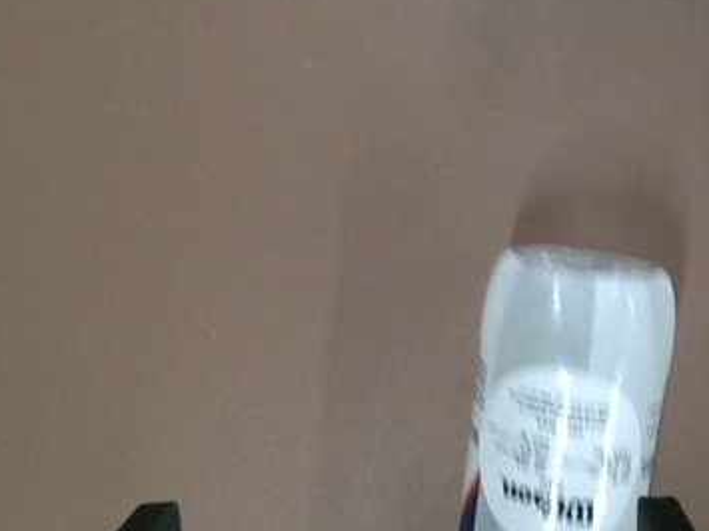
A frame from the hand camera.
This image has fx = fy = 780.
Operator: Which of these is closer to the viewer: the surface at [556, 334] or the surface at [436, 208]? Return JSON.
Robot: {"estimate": "surface at [556, 334]"}
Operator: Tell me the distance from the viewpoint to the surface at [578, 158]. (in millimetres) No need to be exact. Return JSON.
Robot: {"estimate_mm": 328}
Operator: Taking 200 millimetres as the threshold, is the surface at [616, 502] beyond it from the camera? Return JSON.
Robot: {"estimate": true}
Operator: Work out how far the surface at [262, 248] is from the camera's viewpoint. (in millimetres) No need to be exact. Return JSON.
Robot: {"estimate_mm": 371}
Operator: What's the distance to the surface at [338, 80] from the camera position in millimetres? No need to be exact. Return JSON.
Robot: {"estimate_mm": 352}
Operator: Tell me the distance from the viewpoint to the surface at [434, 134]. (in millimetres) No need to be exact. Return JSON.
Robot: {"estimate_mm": 344}
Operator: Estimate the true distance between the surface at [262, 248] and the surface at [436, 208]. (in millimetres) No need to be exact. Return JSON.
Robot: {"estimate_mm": 84}
